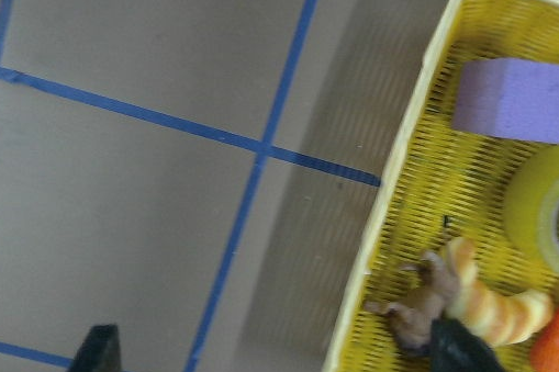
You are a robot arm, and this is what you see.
Suppose the purple sponge gets nudged to the left in the picture; would it end up more centred?
yes
Sliding the purple sponge straight sideways out of the frame, which way is the longer trip, left or right?
left
Which side edge of the frame is the yellow tray at x=443, y=171 closest to: right or left?
right
